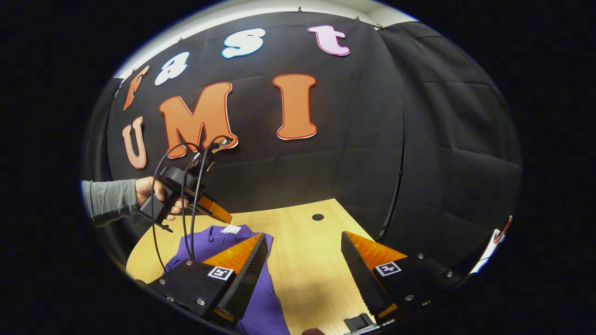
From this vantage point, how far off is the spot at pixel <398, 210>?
I'd estimate 744mm.
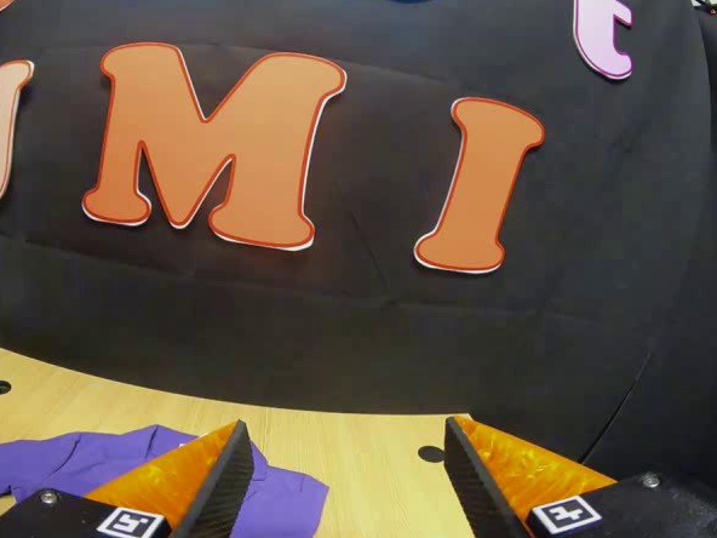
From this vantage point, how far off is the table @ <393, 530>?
I'd estimate 428mm.
